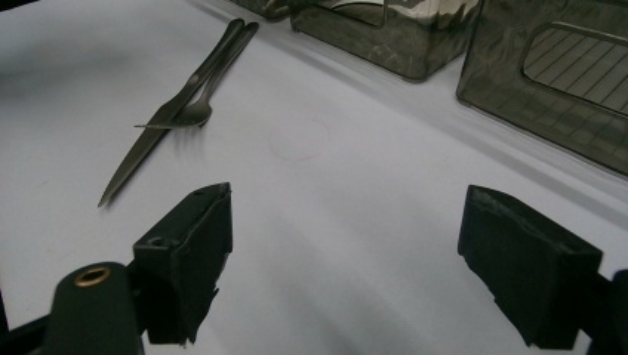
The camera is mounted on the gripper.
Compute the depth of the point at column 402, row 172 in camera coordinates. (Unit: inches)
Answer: 7.0
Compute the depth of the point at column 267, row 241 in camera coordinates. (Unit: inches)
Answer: 6.2
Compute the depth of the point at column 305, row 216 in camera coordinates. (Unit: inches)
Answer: 6.5
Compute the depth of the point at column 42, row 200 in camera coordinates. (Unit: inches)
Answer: 7.5
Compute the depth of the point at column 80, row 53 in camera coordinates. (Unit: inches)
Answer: 12.6
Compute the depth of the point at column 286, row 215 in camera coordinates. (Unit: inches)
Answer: 6.5
